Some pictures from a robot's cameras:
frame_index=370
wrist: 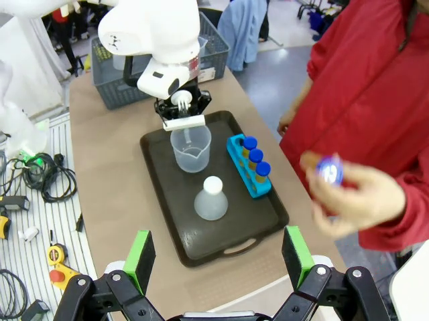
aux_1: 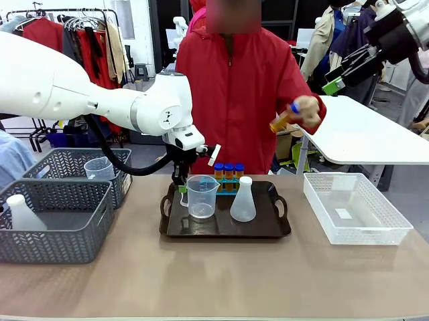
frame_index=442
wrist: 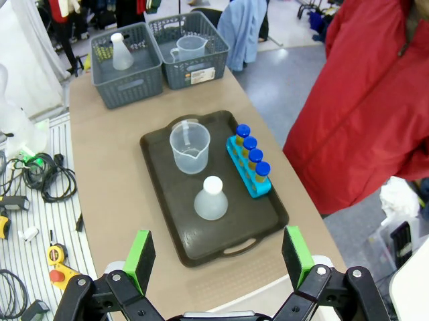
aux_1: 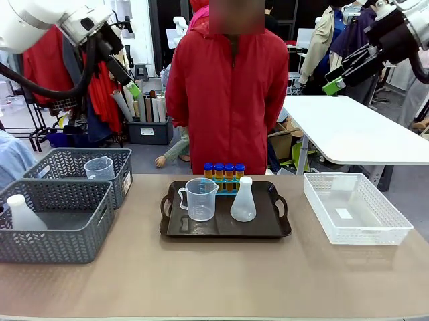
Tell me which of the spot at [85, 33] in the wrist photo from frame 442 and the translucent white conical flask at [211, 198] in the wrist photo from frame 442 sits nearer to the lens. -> the translucent white conical flask at [211, 198] in the wrist photo from frame 442
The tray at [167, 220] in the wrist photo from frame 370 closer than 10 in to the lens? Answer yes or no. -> no
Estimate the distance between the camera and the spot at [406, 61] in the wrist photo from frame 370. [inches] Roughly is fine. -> 13 in
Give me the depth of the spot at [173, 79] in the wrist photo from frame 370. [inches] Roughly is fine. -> 16 in
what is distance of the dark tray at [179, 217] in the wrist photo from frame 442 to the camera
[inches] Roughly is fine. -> 23 in
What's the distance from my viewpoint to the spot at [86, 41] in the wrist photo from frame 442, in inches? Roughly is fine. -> 91 in
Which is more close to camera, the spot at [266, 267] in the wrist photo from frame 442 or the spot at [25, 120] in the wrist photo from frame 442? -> the spot at [266, 267] in the wrist photo from frame 442
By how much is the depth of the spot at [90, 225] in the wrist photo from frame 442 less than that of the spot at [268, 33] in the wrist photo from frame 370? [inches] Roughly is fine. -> 73 in
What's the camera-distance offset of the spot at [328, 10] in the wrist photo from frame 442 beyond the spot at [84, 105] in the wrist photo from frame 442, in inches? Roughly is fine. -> 75 in
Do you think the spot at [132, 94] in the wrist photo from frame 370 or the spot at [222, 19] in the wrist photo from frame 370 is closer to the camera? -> the spot at [132, 94] in the wrist photo from frame 370
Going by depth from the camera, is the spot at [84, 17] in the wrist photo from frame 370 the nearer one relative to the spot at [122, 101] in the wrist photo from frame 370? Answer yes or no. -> no
